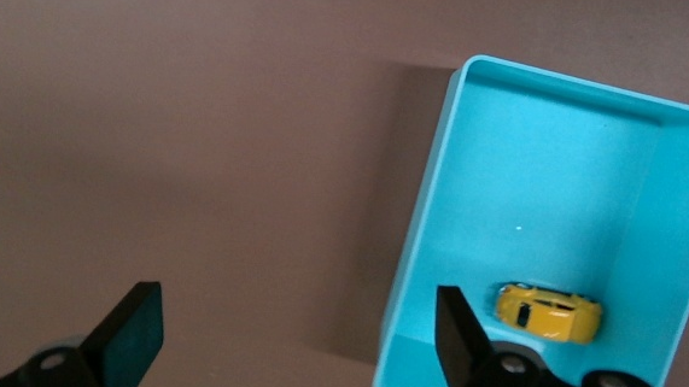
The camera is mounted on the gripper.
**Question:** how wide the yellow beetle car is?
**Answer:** 0.047 m

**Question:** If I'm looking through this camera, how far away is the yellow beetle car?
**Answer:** The camera is 0.470 m from the yellow beetle car.

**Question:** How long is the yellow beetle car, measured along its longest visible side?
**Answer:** I make the yellow beetle car about 0.105 m.

